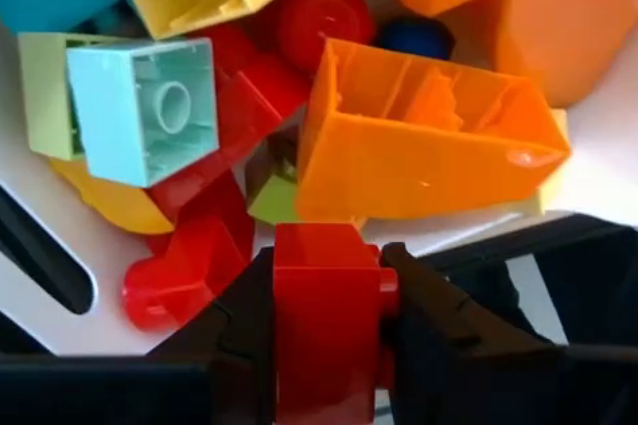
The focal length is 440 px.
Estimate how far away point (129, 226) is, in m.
0.158
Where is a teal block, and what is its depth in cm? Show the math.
Position in the image: (139, 81)
Opposite edges: (138, 42), (148, 186)
Size in the image = sqrt((148 - 138)^2 + (186 - 42)^2) = 144 px
Real size ≈ 3.3 cm
Depth = focal length * real size / size in the image = 440 * 3.3 / 144 = 10.1 cm
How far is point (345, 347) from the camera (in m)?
0.079
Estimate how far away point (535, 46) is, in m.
0.114
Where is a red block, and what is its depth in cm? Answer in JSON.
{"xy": [331, 303], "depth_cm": 7.8}
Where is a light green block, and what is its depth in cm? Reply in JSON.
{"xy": [50, 114], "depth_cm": 11.2}
